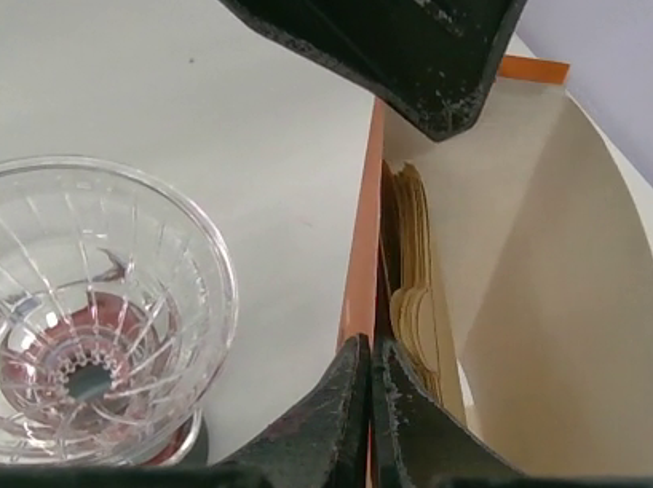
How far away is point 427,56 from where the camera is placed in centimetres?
13.2

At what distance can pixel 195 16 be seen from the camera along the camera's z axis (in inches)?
21.86

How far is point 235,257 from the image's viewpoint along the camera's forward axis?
0.444 metres

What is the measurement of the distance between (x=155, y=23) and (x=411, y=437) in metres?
0.526

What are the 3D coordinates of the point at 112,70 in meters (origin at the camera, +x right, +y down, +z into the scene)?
(-0.165, -0.134, 0.507)

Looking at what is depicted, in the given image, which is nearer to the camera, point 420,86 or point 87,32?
point 420,86

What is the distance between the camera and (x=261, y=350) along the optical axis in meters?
0.413

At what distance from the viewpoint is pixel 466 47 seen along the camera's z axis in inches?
5.16

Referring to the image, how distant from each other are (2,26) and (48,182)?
0.362 m

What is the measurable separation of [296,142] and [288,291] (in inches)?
5.21

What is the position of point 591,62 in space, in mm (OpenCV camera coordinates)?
(254, -174, 583)

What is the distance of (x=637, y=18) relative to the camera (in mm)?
528

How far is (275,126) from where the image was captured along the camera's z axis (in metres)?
0.511

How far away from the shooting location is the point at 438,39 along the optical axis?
0.129 m

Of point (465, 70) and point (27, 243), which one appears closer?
point (465, 70)

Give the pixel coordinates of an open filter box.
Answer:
(564, 278)

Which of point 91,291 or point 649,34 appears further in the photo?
point 649,34

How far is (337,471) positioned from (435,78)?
93 mm
